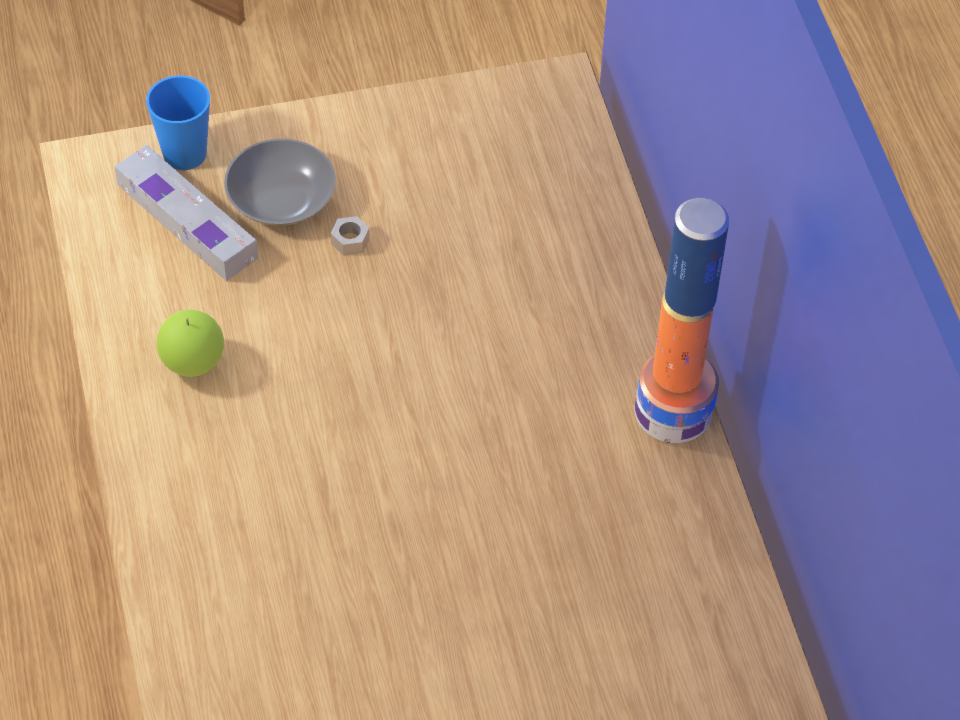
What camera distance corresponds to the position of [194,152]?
278.8 cm

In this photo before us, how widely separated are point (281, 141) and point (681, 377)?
58.9cm

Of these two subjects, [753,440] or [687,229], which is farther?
[753,440]

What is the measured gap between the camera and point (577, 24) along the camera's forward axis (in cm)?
384.9

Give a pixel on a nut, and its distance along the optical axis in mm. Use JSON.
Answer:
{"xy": [347, 228], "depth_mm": 2755}

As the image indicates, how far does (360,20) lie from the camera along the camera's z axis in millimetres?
3845

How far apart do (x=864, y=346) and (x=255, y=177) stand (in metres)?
0.906

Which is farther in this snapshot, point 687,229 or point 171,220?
point 171,220

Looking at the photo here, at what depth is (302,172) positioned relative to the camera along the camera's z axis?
9.201ft

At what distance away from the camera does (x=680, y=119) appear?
8.691 feet

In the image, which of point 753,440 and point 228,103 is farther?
point 228,103

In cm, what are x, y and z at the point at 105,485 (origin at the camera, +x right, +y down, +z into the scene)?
(-39.9, 13.4, 255.6)

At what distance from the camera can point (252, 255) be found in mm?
2724

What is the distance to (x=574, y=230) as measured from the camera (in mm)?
2771

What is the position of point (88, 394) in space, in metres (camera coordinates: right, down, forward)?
(-0.428, 0.038, 2.624)

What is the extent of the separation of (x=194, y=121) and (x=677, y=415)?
0.656 m

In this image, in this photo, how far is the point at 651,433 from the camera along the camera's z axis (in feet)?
8.517

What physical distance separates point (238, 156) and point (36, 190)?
0.928 m

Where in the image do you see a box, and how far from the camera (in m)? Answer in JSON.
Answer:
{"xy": [186, 212], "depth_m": 2.731}
